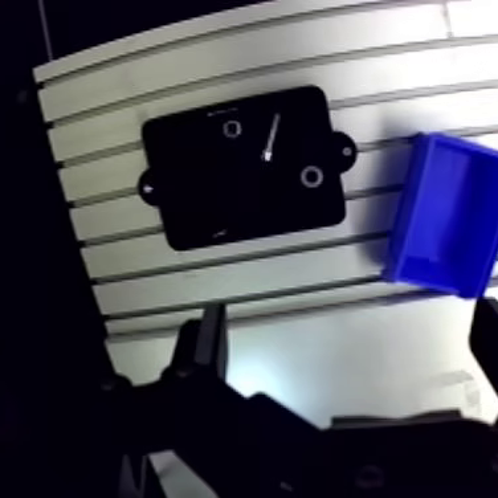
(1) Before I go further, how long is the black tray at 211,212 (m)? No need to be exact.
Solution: 0.24 m
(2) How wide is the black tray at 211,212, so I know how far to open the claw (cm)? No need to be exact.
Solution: 15 cm
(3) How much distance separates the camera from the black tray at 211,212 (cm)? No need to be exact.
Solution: 55 cm
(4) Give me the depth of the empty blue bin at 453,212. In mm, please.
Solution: 538 mm
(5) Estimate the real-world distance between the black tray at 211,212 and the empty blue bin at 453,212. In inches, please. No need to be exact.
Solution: 11 in
